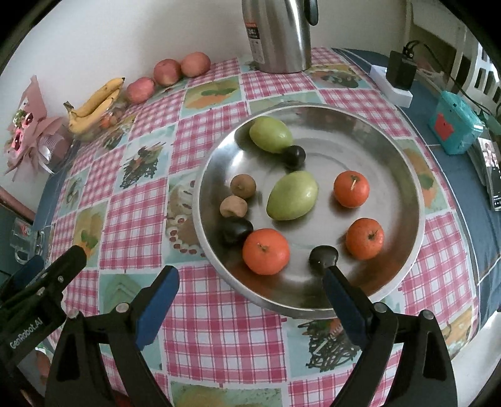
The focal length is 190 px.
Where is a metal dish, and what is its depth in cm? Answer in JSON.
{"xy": [338, 141], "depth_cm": 21.1}
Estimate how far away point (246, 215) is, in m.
0.20
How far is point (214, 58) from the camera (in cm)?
38.0
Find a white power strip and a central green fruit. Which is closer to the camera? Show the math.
White power strip: at (383, 84), depth: about 23.0 cm
Central green fruit: at (293, 197), depth: about 16.1 cm
Compare the depths: 16.1 < 23.0
Closer to the camera: central green fruit
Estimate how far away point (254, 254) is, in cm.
15.1
